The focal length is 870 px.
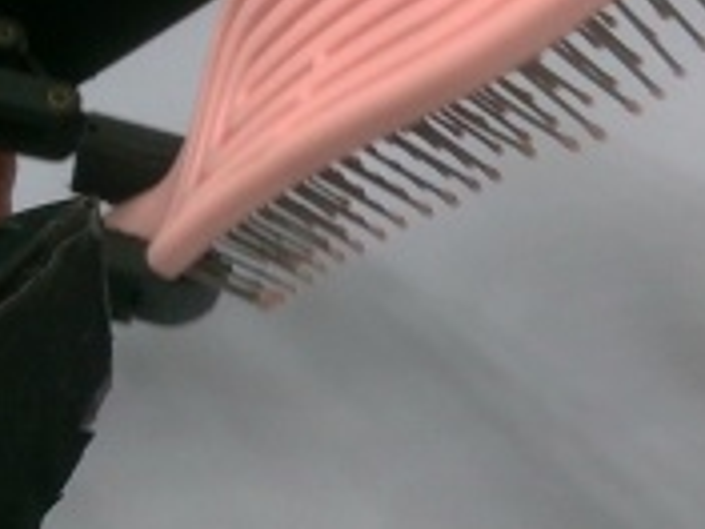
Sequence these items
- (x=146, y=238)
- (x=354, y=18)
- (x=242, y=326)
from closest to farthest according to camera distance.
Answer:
(x=354, y=18), (x=146, y=238), (x=242, y=326)

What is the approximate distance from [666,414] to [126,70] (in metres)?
0.353

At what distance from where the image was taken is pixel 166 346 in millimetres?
340

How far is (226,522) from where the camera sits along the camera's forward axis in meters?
0.282

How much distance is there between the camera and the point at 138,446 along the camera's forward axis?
313 millimetres

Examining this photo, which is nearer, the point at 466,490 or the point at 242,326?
the point at 466,490

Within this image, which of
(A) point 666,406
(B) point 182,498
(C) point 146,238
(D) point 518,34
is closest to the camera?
(D) point 518,34

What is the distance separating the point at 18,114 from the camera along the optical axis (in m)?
0.198

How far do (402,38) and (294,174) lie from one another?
0.026m

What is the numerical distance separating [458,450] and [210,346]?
0.358ft

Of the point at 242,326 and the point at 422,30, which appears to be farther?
the point at 242,326

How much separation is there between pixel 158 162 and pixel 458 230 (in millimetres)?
154

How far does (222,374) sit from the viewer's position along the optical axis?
1.058 feet

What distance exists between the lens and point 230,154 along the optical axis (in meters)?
0.148

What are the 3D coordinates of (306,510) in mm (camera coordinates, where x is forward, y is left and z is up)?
(275, 14, -75)

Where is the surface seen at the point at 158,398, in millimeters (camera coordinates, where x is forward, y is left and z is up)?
(325, 70, -48)

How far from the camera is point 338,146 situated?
4.86 inches

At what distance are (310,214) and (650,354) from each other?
0.510 ft

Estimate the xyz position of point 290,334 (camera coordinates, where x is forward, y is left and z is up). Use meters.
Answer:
(0.324, 0.022, -0.025)

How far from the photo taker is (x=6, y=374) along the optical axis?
0.237 ft

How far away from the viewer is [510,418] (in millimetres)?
272

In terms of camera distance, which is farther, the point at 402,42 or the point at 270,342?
the point at 270,342

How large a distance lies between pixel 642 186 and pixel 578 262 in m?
0.041
